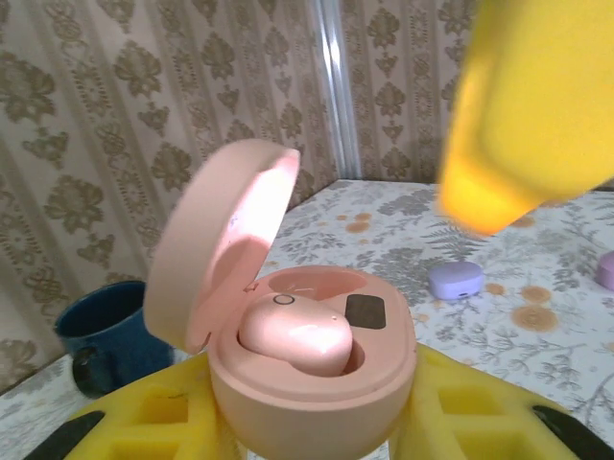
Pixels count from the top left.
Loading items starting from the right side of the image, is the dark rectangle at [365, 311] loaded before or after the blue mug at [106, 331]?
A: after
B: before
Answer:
B
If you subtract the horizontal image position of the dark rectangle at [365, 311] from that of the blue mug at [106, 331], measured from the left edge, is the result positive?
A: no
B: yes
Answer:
A
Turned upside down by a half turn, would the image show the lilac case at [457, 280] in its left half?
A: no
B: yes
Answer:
B
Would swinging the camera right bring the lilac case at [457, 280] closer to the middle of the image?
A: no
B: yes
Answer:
B
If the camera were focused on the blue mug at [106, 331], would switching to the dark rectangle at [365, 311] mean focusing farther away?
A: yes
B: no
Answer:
B
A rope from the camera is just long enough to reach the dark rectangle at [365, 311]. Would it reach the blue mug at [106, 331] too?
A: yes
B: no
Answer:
B
